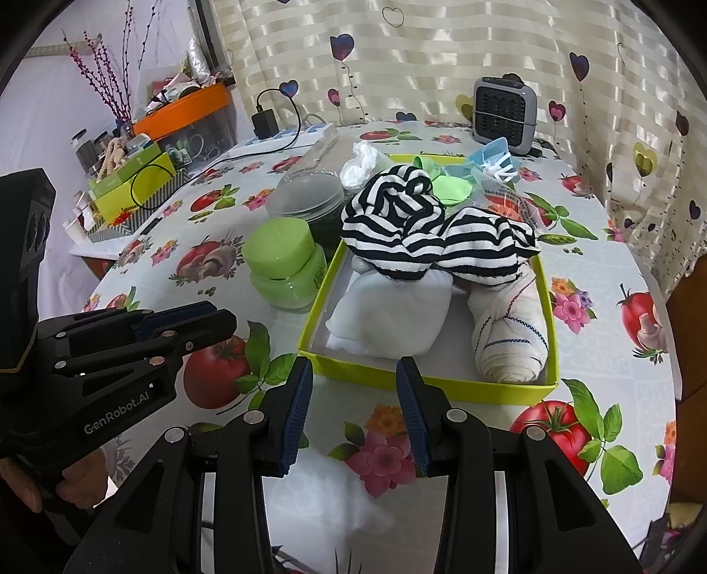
Say which is nearer to the lens: the rolled sock located at (509, 335) or the white cloth located at (393, 310).
A. the rolled sock
B. the white cloth
A
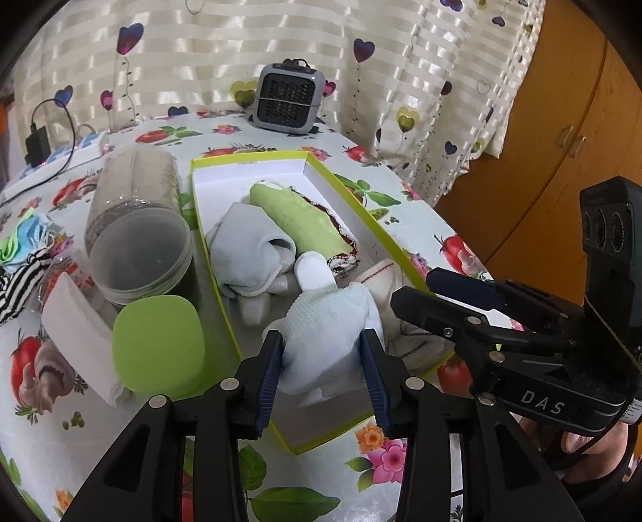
Say which is nearer to the lens: the point at (433, 89) or the box located at (353, 201).
A. the point at (433, 89)
B. the box located at (353, 201)
B
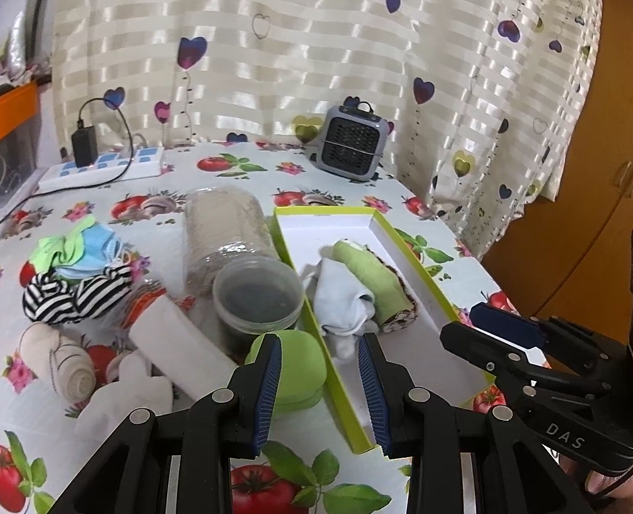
Say which is nearer to the lens: the point at (116, 224) or the power strip located at (103, 170).
A. the power strip located at (103, 170)
B. the point at (116, 224)
B
